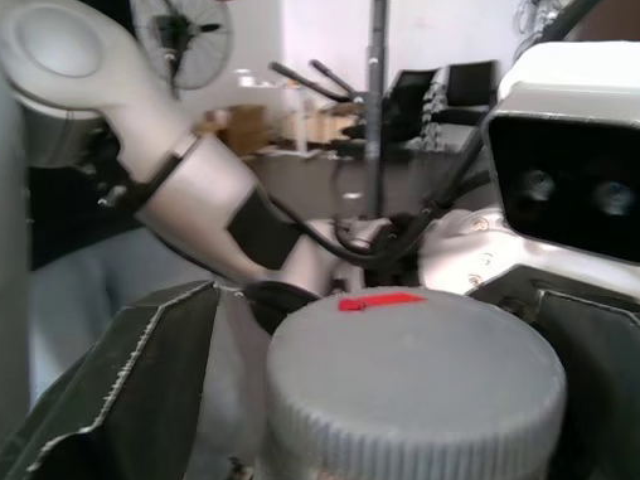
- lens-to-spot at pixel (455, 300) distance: 10 cm.
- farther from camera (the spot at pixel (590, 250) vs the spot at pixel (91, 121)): The spot at pixel (91, 121).
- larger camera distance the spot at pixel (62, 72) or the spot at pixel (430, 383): The spot at pixel (62, 72).
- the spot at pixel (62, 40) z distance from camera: 24 cm.
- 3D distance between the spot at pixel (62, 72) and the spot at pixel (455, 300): 22 cm.
